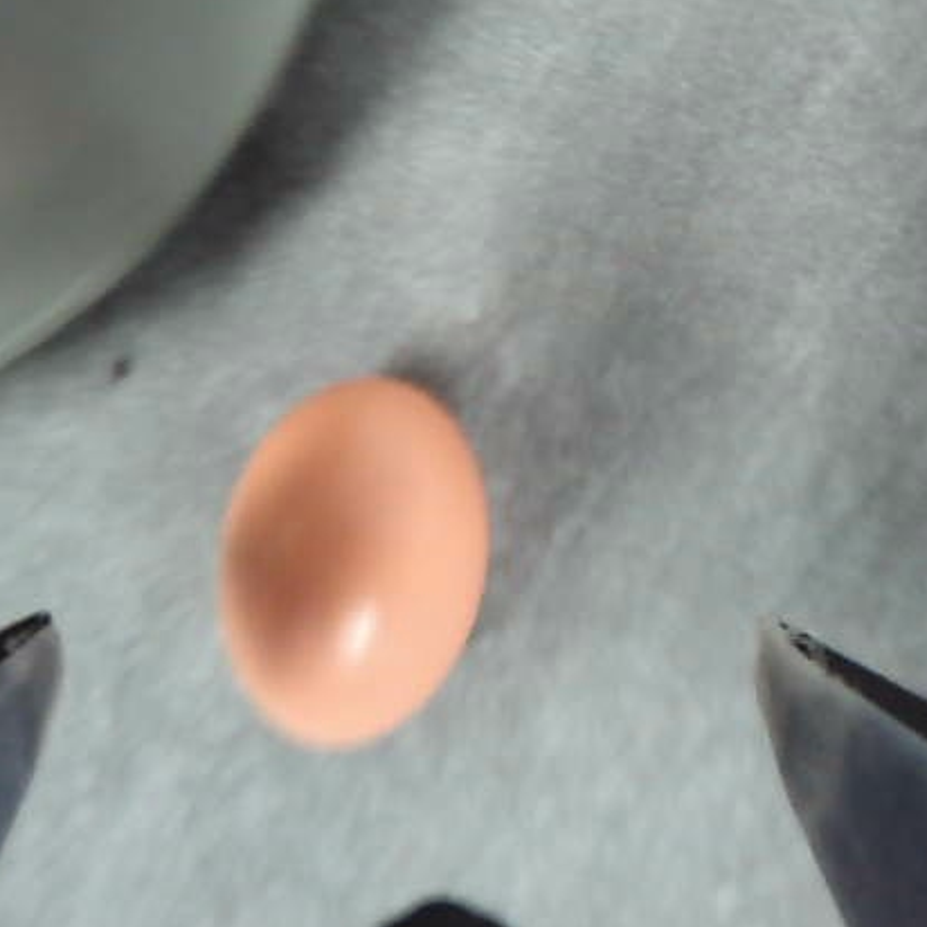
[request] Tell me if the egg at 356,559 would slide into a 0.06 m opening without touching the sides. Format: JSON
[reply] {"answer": true}
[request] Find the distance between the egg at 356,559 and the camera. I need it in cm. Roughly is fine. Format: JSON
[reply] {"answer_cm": 16}
